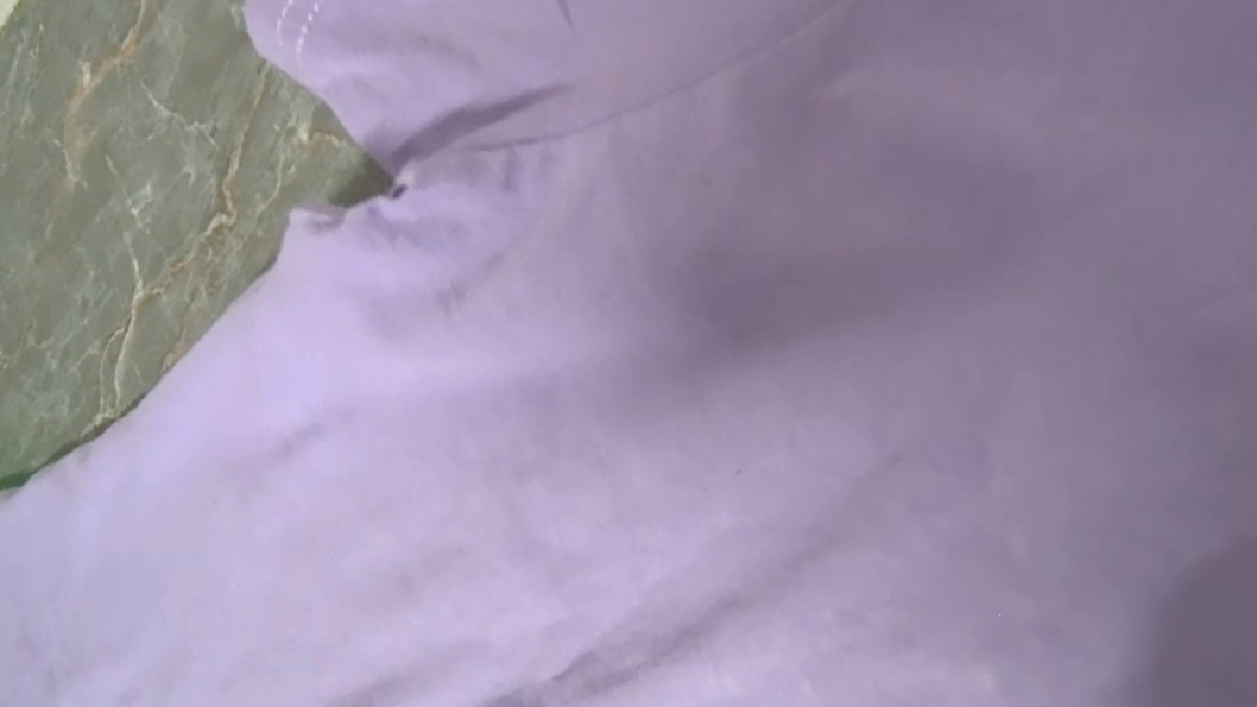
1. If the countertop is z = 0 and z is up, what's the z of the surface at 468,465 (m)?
0.000 m
